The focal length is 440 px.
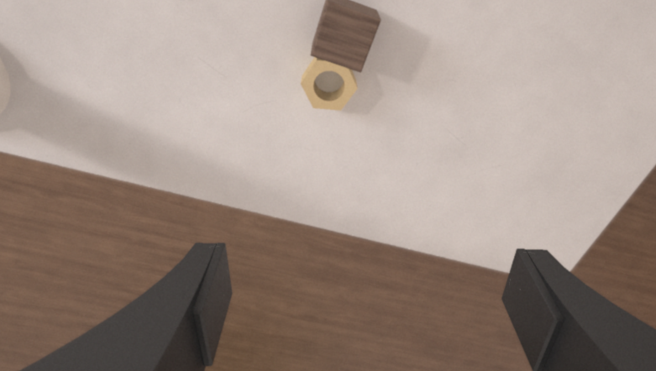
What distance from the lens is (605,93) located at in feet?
1.191

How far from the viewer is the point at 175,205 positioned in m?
1.307

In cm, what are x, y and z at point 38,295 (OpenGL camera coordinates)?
(-99.7, -38.0, -151.5)

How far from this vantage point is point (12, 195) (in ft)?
4.243

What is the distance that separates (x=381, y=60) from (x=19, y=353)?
1.954m

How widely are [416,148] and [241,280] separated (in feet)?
3.906

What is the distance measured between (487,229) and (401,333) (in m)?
1.271

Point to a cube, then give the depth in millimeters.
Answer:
(345,33), 302 millimeters

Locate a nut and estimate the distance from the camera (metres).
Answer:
(325,96), 0.354 metres

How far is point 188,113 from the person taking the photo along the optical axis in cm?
37.6

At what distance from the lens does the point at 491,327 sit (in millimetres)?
1582

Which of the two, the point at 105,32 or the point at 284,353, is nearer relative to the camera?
the point at 105,32

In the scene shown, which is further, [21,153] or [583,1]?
[21,153]

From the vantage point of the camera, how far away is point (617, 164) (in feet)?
1.306

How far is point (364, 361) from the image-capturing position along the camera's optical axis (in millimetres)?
1690

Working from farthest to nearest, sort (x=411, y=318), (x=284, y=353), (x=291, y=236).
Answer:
(x=284, y=353) → (x=411, y=318) → (x=291, y=236)

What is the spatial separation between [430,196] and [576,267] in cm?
125.8

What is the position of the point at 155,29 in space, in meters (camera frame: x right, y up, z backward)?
(-0.132, 0.120, -0.340)

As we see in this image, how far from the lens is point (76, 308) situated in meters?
1.546
